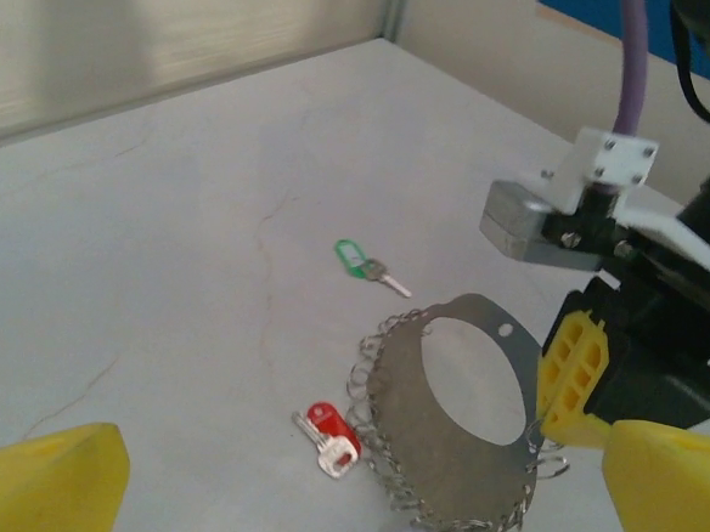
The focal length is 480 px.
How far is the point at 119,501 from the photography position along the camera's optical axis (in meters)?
0.09

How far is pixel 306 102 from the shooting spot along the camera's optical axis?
2.034 feet

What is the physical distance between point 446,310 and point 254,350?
171mm

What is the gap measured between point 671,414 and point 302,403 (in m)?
0.23

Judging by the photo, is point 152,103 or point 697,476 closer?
point 697,476

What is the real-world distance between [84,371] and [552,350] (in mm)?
300

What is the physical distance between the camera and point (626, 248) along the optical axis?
0.17 m

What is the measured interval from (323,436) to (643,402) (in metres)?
0.20

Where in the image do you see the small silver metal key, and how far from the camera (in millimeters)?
[376,271], 439 millimeters

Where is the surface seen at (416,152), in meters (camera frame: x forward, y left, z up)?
(0.587, -0.075, 0.139)

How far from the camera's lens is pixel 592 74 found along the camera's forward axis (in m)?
0.68

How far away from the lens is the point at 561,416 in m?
0.21

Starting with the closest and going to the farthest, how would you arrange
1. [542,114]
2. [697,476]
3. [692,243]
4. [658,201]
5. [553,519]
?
[697,476]
[692,243]
[553,519]
[658,201]
[542,114]

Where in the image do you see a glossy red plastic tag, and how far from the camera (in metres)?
[327, 424], 0.330 metres

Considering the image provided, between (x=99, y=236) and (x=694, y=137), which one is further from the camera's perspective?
(x=694, y=137)

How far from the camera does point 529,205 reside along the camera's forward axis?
0.555ft

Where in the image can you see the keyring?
(395,422)

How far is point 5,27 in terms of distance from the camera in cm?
44.1

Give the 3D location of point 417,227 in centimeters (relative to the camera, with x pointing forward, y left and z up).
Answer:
(49.3, -6.4, 3.9)

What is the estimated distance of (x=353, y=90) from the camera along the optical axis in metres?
0.67
